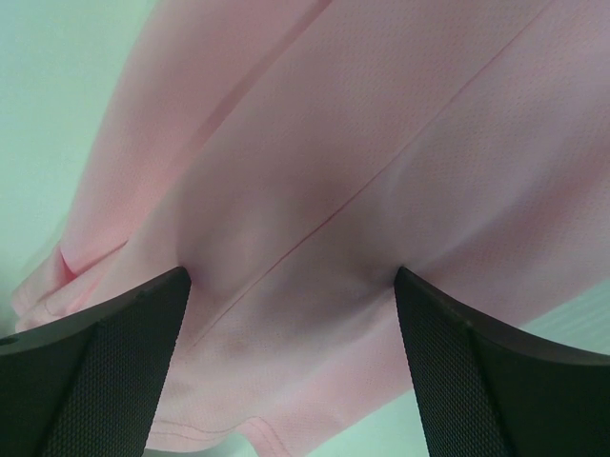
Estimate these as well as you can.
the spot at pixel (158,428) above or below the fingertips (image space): below
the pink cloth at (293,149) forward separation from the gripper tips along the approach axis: 0.02 m
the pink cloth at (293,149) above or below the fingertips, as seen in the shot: above
